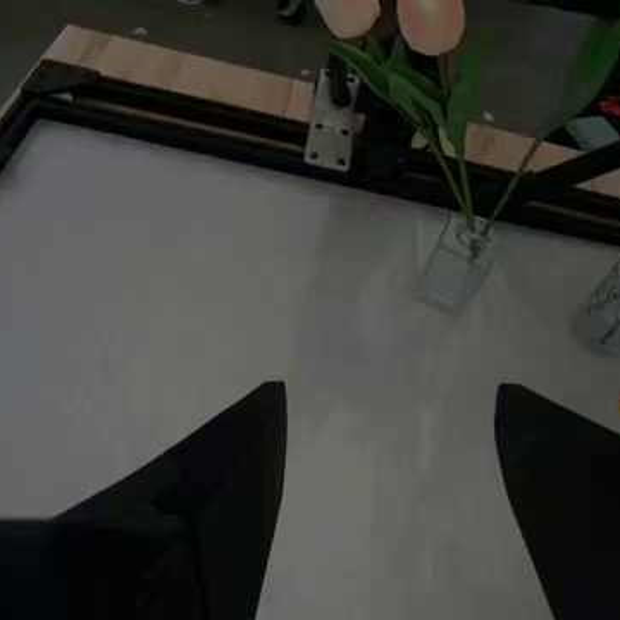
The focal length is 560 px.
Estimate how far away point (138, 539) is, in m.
0.047
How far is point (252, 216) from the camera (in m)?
0.571
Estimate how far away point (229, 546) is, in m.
0.070
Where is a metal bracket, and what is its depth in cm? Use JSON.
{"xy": [329, 147], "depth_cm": 62.2}
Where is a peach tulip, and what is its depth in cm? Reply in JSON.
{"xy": [424, 31], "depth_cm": 28.0}
